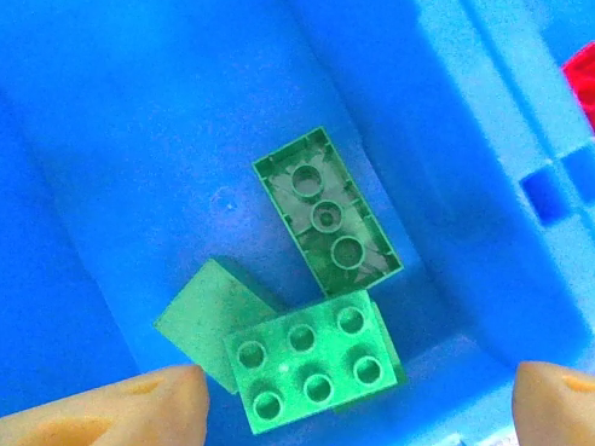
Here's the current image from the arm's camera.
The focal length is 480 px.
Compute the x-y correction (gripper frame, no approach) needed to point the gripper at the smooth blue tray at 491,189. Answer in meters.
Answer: It's 0.031m right and 0.029m up in the gripper's frame.
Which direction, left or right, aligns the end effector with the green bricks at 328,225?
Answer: Left, I think.
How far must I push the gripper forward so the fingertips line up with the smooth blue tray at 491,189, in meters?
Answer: 0.033m more.
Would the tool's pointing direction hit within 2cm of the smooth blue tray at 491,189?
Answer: No
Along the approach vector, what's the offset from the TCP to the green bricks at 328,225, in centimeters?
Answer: That'd be 9.9cm.
